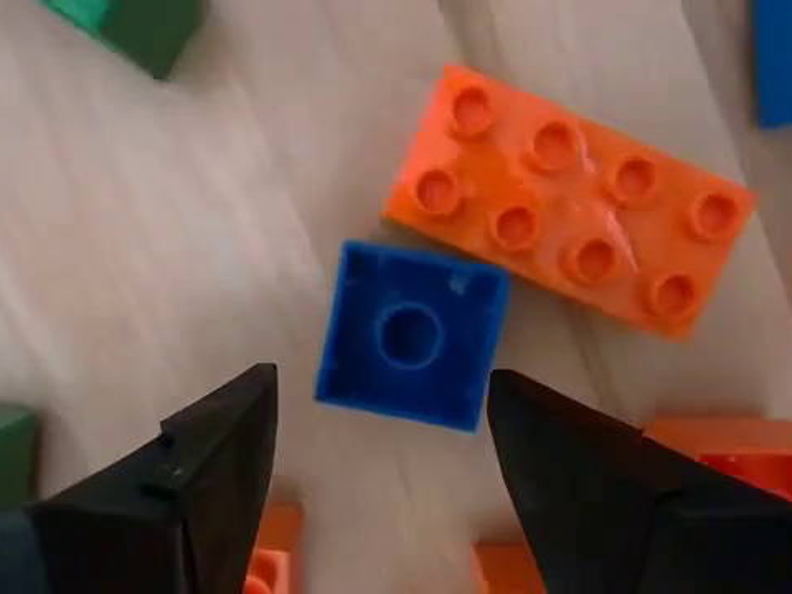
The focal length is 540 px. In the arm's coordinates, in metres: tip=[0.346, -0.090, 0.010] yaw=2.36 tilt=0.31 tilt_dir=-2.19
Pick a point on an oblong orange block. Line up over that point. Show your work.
Oblong orange block: pixel (570, 197)
Where the gripper would land: (392, 395)
Gap right in the picture ~ 0.033 m
Gap up in the picture ~ 0.039 m
Picture right, in the arm's axes = (cos(yaw), sin(yaw)) = (cos(2.36), sin(2.36)) = (-0.710, 0.704)
Picture up, in the arm's axes = (-sin(yaw), cos(yaw)) = (-0.704, -0.710)
Move = gap right * picture right + gap up * picture up = 0.033 * (-0.710, 0.704) + 0.039 * (-0.704, -0.710) = (-0.051, -0.004) m
Target = tip + move = (0.346, -0.090) + (-0.051, -0.004) = (0.295, -0.094) m
Length of the move = sqrt((-0.051)**2 + (-0.004)**2) = 0.051 m
Lined up before the move (within 0.02 m)? 0.051 >= 0.02, so no
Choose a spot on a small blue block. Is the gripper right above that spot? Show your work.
Small blue block: pixel (411, 335)
Where the gripper would land: (392, 395)
Gap right in the picture ~ 0.004 m
Gap up in the picture ~ 0.012 m
Picture right, in the arm's axes = (cos(yaw), sin(yaw)) = (cos(2.36), sin(2.36)) = (-0.710, 0.704)
Picture up, in the arm's axes = (-sin(yaw), cos(yaw)) = (-0.704, -0.710)
Move = gap right * picture right + gap up * picture up = 0.004 * (-0.710, 0.704) + 0.012 * (-0.704, -0.710) = (-0.011, -0.006) m
Target = tip + move = (0.346, -0.090) + (-0.011, -0.006) = (0.335, -0.096) m
Length of the move = sqrt((-0.011)**2 + (-0.006)**2) = 0.013 m
Lined up (within 0.02 m)? 0.013 < 0.02, so yes
